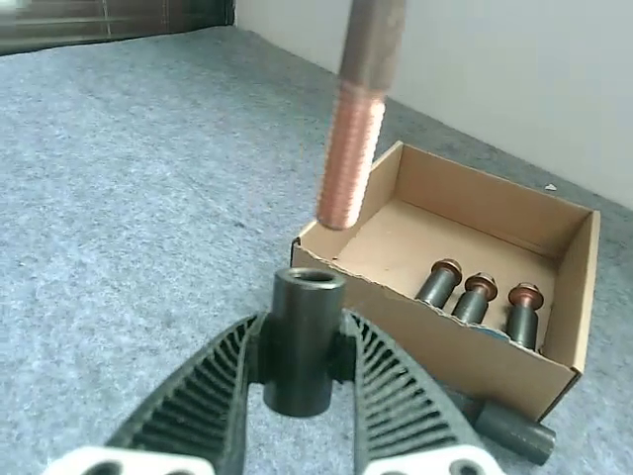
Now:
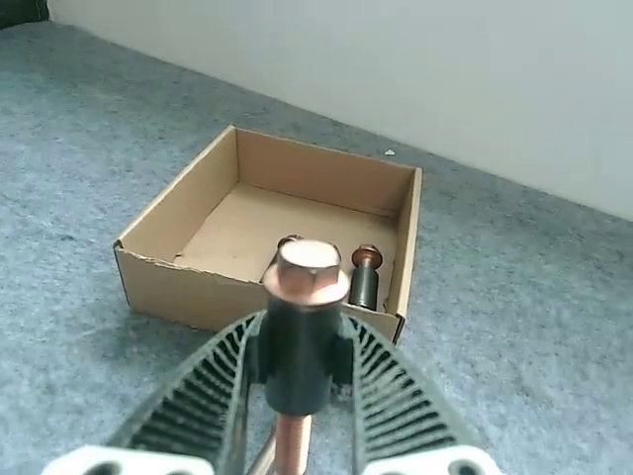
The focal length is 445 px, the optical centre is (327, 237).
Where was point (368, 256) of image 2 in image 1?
[528, 296]
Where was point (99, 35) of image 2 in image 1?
[274, 41]
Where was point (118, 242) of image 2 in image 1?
[297, 239]
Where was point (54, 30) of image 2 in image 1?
[237, 34]
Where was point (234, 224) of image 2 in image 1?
[387, 237]
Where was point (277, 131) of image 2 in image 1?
[432, 149]
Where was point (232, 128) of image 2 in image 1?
[401, 143]
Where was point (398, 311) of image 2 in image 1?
[574, 364]
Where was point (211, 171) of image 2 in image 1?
[375, 183]
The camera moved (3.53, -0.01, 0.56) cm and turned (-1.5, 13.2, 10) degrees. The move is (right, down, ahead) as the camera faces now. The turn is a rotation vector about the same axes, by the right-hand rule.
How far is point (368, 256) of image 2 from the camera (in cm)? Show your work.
Same point in image 1: (528, 296)
Lens distortion: small
With the camera's turn undone = (528, 296) rotated by (1.5, -13.2, -10) degrees = (420, 256)
Shift in x = 420 - 368 = 52 px
Pixels from centre = 420 - 327 = 93 px
Depth = (focal length · move right - pixels from centre · move ahead) / shift = (445 · 3.53 - 93 · 0.56) / 52 = (1570.85 - 52.08) / 52 = 1518.77 / 52 = 29.2 cm
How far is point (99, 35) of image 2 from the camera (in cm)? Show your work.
Same point in image 1: (274, 41)
Lens distortion: small
With the camera's turn undone = (274, 41) rotated by (1.5, -13.2, -10) degrees = (126, 36)
Shift in x = 126 - 99 = 27 px
Pixels from centre = 126 - 327 = -201 px
Depth = (focal length · move right - pixels from centre · move ahead) / shift = (445 · 3.53 - (-201) · 0.56) / 27 = (1570.85 - (-112.56)) / 27 = 1683.41 / 27 = 62.3 cm
